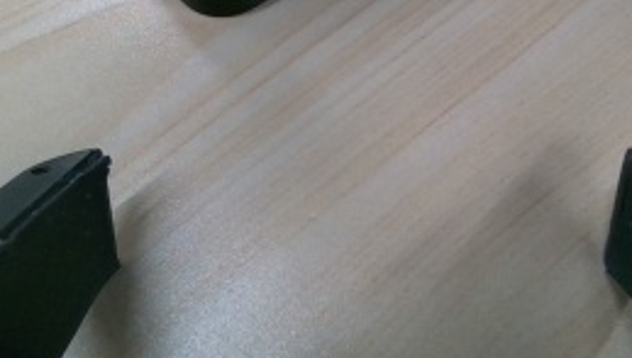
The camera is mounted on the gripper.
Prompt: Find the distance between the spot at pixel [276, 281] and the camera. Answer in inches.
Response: The spot at pixel [276, 281] sits about 3.8 in away.

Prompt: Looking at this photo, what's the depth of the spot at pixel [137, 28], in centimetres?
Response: Its depth is about 11.8 cm.

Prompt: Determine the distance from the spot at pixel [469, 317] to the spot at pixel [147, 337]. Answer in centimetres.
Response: Somewhere around 5.6 cm.

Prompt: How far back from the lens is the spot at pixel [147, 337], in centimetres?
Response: It's roughly 9.3 cm from the lens.

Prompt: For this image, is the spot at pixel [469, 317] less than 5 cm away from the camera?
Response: No

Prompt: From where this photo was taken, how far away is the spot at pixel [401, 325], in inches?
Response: I'd estimate 3.7 in.

